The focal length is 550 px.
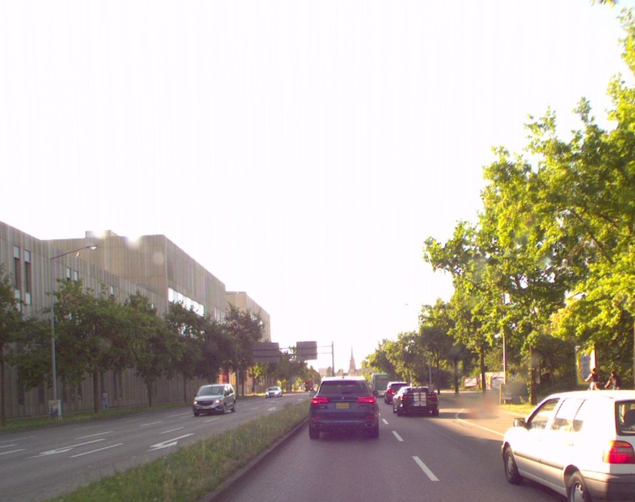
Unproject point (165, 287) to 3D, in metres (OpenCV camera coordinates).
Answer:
(-19.88, 5.05, 74.33)

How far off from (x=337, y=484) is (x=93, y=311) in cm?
3173

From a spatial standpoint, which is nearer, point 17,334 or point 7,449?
point 7,449

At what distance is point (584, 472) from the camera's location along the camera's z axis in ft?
17.4

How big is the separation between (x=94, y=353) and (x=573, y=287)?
3019 centimetres

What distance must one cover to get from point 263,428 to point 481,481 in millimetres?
8441

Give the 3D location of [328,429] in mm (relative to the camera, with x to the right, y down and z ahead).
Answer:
(271, 4538, 13756)

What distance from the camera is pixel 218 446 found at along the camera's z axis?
411 inches

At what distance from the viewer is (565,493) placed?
5699 mm

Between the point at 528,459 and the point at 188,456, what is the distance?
5.77m

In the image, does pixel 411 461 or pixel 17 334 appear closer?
pixel 411 461

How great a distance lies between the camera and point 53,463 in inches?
464

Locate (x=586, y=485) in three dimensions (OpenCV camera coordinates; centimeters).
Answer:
(275, 232, 513)

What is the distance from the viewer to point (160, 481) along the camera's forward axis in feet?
23.3

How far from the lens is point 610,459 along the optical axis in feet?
15.7

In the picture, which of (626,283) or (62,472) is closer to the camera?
(62,472)

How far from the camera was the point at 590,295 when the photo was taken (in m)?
17.1

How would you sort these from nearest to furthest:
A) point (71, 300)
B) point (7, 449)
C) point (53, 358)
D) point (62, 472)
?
point (62, 472), point (7, 449), point (53, 358), point (71, 300)

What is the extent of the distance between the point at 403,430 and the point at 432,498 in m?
10.5

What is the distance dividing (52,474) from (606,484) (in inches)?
367

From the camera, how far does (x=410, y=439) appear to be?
1421 centimetres

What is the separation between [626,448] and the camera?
4694 millimetres

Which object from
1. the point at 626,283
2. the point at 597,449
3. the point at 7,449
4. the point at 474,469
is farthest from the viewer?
the point at 7,449
